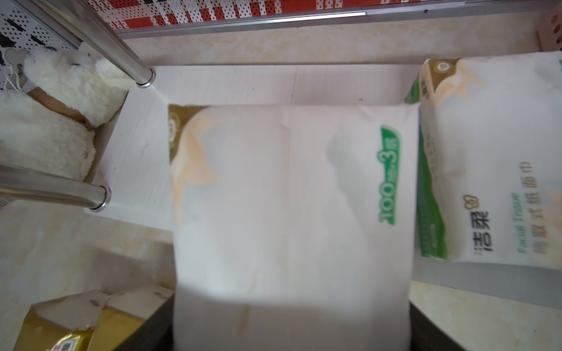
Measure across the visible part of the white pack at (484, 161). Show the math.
Real size ≈ 13.0 cm
Opposite edges: (484, 57), (484, 262)
Size in the image = 262 - 57 = 205 px
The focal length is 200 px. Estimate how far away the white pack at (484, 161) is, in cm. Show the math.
Depth = focal length · real size / size in the image = 200 · 13.0 / 205 = 12.7 cm
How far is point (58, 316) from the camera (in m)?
0.202
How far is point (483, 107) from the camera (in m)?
0.130
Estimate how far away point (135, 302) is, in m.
0.199
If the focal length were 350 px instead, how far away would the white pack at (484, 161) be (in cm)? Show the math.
Depth = focal length · real size / size in the image = 350 · 13.0 / 205 = 22.2 cm
